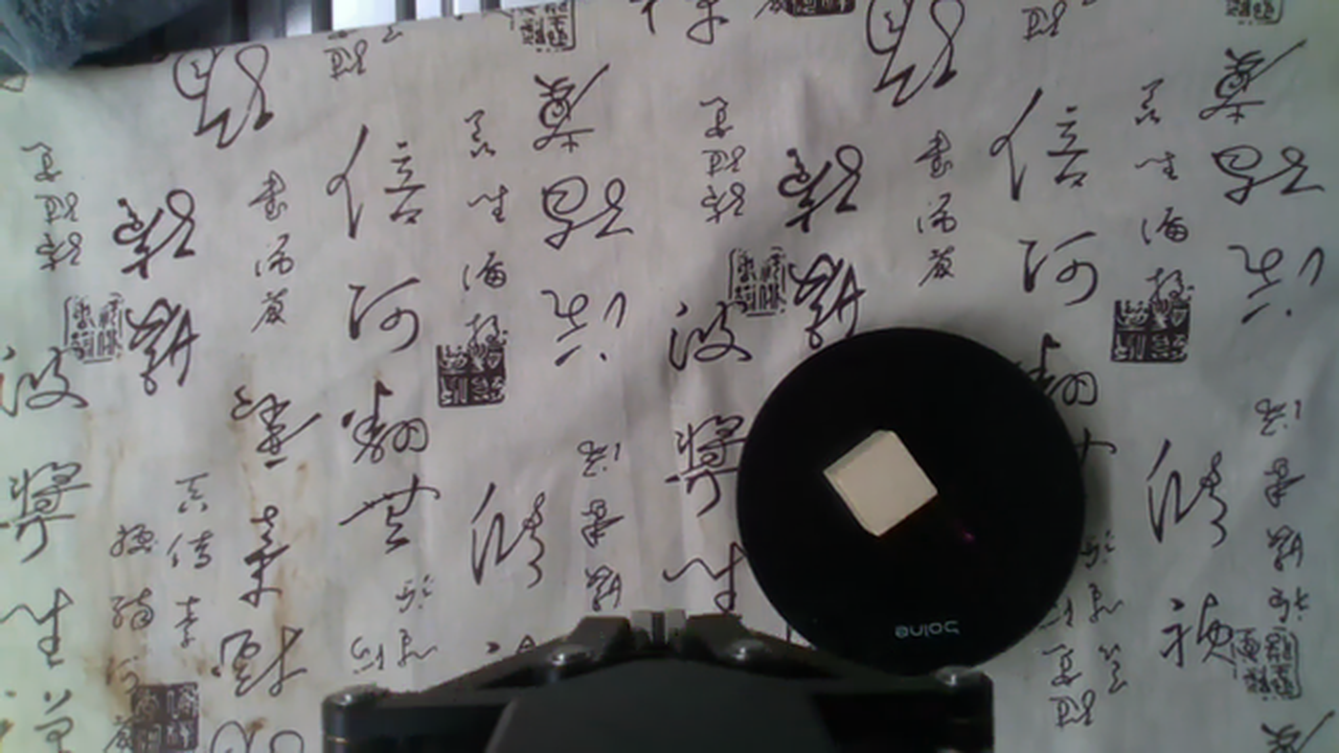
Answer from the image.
The breadth of the block is about 0.032 meters.
The block is at a depth of 0.381 meters.
